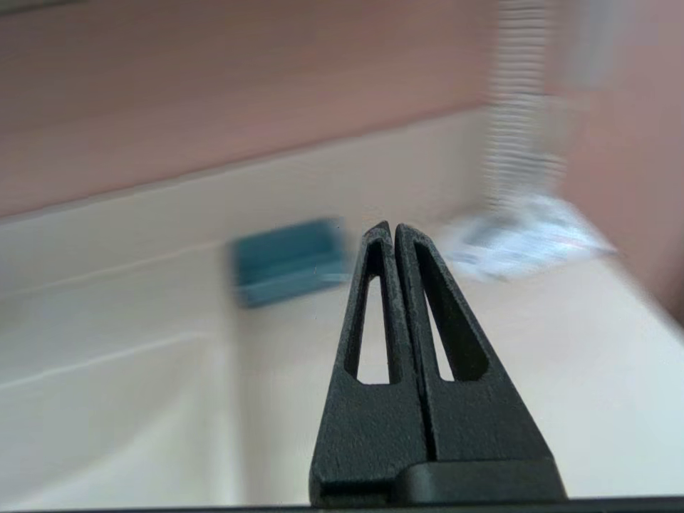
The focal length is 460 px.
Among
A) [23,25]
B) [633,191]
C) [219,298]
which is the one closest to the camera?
[23,25]

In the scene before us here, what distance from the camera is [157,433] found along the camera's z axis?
1.400ft

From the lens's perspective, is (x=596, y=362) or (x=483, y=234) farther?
(x=483, y=234)

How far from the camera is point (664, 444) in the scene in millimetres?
340

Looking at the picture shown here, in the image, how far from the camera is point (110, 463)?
0.429 meters

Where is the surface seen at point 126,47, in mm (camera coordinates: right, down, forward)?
(-171, -166, 372)

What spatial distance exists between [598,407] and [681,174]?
0.448 meters

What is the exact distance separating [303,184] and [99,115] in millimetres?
189

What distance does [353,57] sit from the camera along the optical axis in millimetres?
415

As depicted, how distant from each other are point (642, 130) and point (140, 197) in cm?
58.4

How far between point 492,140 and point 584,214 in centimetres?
22.6

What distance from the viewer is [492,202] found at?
54.7cm

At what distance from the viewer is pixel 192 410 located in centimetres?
41.9

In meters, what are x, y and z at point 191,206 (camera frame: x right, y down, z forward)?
(-0.148, -0.050, 0.462)

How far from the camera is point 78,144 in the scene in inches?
16.19

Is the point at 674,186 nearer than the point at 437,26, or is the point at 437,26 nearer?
the point at 437,26

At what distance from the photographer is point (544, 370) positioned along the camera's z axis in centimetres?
40.1

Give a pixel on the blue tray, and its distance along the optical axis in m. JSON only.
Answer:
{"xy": [287, 260], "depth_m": 0.517}
